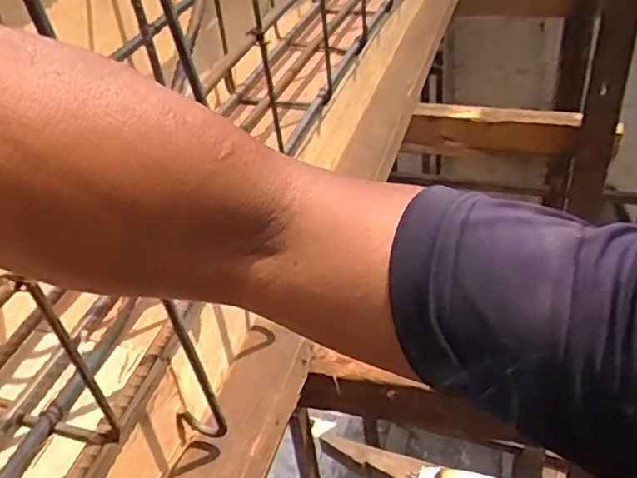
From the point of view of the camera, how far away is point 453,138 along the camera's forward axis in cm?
120.8

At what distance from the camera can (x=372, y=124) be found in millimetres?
1043

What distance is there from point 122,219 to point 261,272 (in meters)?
0.06

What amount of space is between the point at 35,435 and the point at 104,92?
341 millimetres

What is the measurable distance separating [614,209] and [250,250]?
2.59 meters

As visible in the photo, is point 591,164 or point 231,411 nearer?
point 231,411

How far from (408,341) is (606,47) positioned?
87.8 cm

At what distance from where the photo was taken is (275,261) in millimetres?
259

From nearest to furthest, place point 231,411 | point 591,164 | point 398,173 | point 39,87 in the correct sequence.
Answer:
point 39,87 → point 231,411 → point 591,164 → point 398,173

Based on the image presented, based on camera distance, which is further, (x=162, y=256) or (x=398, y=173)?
(x=398, y=173)

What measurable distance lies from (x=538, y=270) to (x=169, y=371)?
15.71 inches

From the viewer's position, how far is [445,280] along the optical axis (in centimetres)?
23.8

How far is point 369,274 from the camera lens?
0.810ft

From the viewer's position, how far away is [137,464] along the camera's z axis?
0.53 meters

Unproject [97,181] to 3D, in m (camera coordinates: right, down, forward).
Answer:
(-0.072, -0.019, 0.211)

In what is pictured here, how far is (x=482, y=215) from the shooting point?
0.837 feet

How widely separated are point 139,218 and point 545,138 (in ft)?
3.47

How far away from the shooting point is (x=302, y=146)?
81.4 cm

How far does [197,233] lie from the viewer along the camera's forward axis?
0.806 feet

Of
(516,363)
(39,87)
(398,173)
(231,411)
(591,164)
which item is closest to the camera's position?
(39,87)

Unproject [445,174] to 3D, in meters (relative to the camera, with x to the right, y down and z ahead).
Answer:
(0.522, -0.266, 2.672)

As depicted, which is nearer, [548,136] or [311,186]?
[311,186]

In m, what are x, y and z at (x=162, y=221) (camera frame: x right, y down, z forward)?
(-0.056, -0.006, 0.234)
